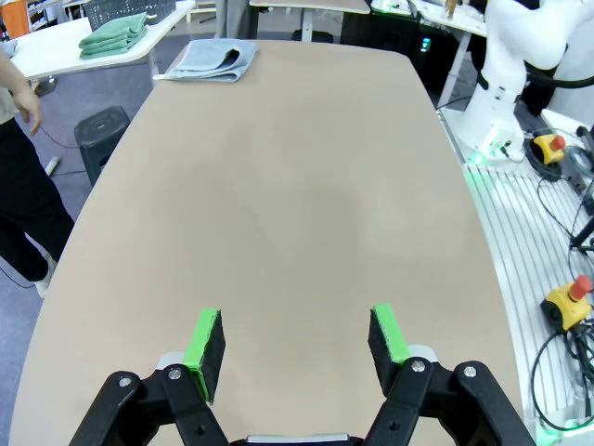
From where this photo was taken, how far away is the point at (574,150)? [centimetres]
Around 77.5 cm.
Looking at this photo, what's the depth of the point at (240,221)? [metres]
Around 0.435 m.
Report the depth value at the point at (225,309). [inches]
Around 14.2 in.
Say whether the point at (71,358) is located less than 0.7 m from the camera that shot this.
Yes.
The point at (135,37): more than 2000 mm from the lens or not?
No.
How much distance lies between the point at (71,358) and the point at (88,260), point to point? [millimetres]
Around 133 mm.
